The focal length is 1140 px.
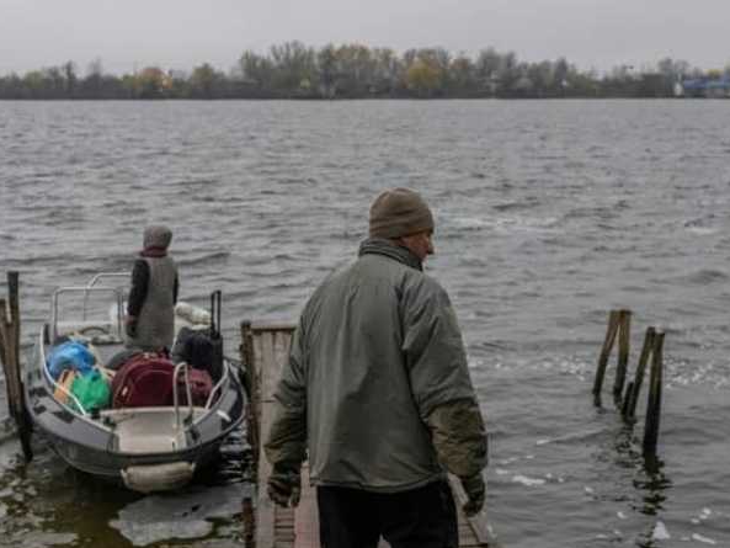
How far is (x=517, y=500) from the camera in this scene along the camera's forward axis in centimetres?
1366

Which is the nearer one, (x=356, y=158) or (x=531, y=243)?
(x=531, y=243)

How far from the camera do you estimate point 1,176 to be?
57598 mm

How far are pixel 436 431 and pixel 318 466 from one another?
22.1 inches

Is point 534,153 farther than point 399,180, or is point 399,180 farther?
point 534,153

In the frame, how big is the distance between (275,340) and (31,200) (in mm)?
32799

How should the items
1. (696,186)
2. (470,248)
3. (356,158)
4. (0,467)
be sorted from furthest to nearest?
(356,158) > (696,186) > (470,248) > (0,467)

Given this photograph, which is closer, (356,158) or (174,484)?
(174,484)

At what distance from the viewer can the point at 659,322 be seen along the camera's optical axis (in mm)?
23677

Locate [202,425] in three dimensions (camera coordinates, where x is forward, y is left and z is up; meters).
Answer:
(13.43, 1.89, -1.77)

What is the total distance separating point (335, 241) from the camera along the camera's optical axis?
1431 inches

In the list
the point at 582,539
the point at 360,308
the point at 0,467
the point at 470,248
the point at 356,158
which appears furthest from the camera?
the point at 356,158

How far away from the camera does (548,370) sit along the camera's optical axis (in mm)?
19838

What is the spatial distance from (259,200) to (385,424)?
43421mm

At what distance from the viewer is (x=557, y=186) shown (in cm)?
5355

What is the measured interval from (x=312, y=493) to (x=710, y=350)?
1438 centimetres

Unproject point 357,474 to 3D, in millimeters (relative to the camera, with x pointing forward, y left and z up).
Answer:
(4899, 31, -862)

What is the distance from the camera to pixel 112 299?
24.2 meters

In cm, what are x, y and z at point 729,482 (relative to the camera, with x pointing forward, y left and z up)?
(1405, -457, -261)

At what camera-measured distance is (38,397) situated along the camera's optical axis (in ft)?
48.5

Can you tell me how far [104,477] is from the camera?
13142 mm

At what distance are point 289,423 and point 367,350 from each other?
627mm

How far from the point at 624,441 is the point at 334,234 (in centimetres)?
2305
